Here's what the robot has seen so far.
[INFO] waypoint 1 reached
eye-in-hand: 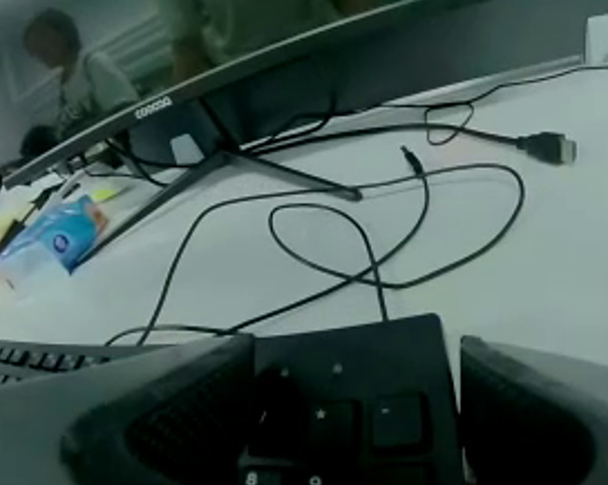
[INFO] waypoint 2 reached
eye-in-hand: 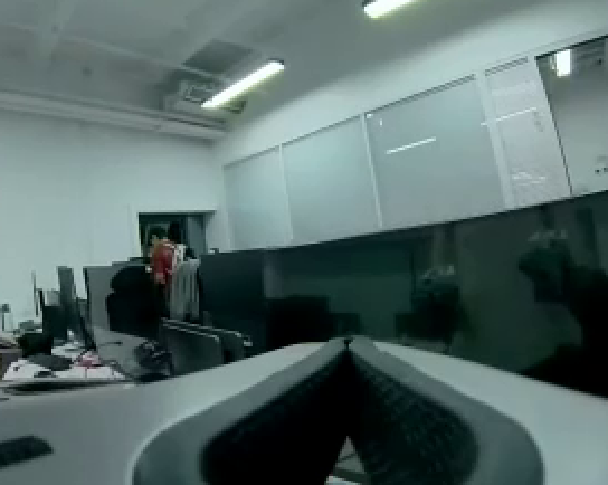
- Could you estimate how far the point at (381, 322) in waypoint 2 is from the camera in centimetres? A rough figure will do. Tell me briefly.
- Close to 43 cm.
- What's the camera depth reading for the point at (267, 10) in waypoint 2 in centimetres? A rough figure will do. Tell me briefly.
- It's roughly 307 cm from the lens.
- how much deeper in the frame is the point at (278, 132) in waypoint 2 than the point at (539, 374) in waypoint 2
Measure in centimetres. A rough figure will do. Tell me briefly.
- The point at (278, 132) in waypoint 2 sits 368 cm further back.
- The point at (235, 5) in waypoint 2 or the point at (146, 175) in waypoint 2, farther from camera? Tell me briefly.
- The point at (146, 175) in waypoint 2 is further away.
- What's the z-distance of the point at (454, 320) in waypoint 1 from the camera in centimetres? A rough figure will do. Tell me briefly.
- That's 14 cm.
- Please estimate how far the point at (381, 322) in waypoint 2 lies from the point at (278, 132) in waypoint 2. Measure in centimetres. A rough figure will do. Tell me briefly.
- roughly 386 cm
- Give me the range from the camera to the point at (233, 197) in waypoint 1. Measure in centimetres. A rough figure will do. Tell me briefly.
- That's 33 cm.
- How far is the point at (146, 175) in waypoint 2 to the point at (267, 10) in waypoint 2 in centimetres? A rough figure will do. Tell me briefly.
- My estimate is 249 cm.
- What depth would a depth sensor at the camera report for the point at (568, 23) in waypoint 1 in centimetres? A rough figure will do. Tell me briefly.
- The depth is 24 cm.
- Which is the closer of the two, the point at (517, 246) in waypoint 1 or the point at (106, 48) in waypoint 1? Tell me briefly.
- the point at (517, 246) in waypoint 1
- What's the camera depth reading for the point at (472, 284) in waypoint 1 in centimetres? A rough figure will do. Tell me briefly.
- Close to 15 cm.
